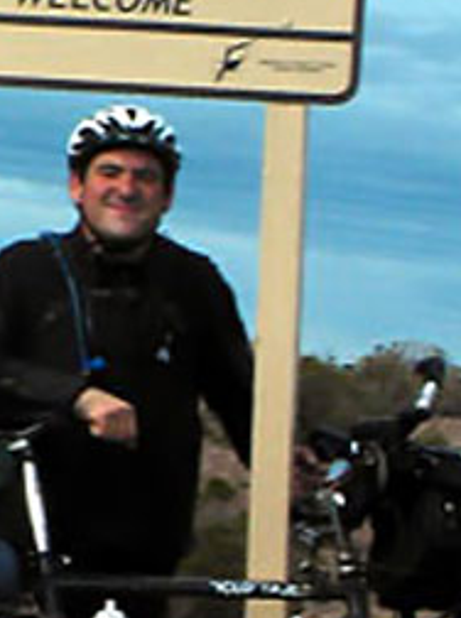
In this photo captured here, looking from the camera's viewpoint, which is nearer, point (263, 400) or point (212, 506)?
point (263, 400)

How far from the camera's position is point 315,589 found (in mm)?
5060

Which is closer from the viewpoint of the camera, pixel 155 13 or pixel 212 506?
pixel 155 13

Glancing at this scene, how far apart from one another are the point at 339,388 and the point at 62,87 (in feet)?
59.3

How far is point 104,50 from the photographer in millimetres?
5607

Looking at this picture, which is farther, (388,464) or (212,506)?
(212,506)

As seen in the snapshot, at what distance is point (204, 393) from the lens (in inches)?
225

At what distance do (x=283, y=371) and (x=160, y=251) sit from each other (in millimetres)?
454

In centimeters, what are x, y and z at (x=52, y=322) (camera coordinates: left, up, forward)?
(45, -3, 529)

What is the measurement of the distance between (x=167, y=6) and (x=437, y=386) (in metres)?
1.32

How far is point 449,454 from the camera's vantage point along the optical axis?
5.00 meters

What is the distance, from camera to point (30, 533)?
5143mm

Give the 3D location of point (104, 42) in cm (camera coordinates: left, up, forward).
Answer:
(34, 72, 561)

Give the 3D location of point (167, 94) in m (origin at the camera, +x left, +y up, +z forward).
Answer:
(0.17, 0.57, 5.58)

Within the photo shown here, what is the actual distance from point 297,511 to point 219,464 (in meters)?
16.9

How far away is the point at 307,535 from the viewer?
5201 mm

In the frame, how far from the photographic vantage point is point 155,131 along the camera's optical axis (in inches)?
210

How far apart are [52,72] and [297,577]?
4.94 ft

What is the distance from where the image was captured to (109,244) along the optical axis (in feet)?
17.5

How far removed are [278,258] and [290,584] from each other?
3.05ft

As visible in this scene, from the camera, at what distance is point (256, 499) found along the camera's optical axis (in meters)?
5.48
